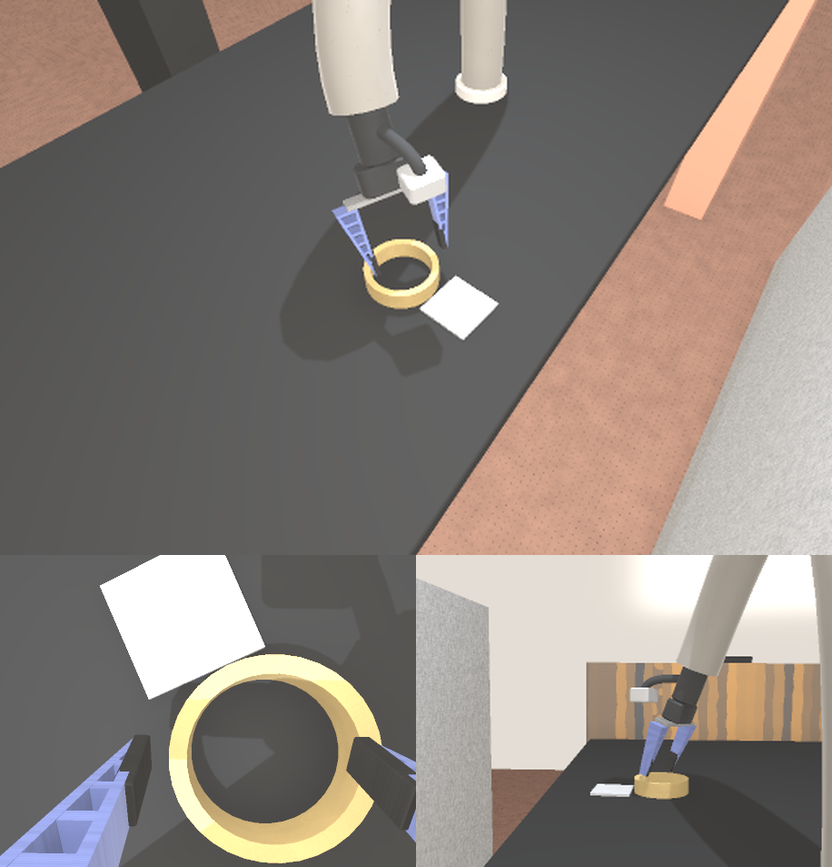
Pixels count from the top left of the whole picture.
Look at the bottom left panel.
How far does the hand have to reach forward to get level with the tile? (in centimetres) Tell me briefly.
Roughly 5.4 cm ahead of the tips.
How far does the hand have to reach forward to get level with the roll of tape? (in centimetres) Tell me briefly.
Roughly 0.5 cm ahead of the tips.
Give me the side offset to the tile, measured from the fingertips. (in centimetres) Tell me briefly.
3.0 cm left.
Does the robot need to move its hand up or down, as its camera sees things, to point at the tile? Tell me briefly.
It has to go up to point at the tile.
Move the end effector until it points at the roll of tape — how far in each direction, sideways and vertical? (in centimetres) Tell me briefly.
Correction is 3.2 cm right and 4.2 cm down.
